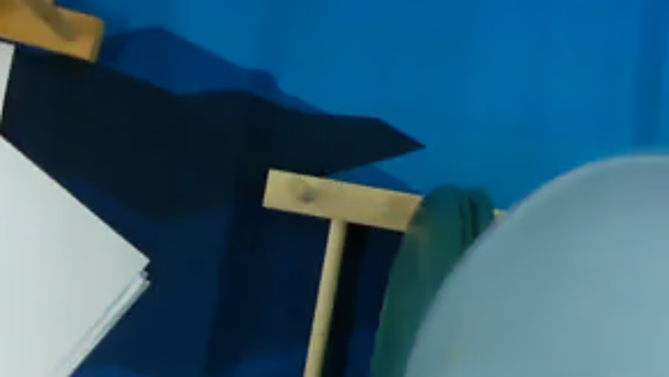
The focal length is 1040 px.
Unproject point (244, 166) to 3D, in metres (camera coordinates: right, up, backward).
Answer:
(-0.046, 0.011, -0.543)

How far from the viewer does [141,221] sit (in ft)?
1.78

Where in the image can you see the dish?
(619,373)

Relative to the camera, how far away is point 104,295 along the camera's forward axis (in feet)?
1.76

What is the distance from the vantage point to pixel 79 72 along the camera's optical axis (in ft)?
1.79

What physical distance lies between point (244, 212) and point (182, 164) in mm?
40

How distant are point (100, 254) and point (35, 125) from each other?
73 millimetres

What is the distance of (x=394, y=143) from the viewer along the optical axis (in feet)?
1.78

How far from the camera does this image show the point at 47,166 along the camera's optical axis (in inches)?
21.38

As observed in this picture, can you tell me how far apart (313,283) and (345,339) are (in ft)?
0.11

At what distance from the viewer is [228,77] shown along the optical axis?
0.55m

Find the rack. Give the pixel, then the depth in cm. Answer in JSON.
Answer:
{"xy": [320, 318], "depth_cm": 53.7}

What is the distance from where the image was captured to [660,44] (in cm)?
54.4

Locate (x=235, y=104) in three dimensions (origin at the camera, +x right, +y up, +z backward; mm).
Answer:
(-51, 43, -544)

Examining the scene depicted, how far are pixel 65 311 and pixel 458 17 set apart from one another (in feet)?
0.83

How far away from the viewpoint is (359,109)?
0.54 meters
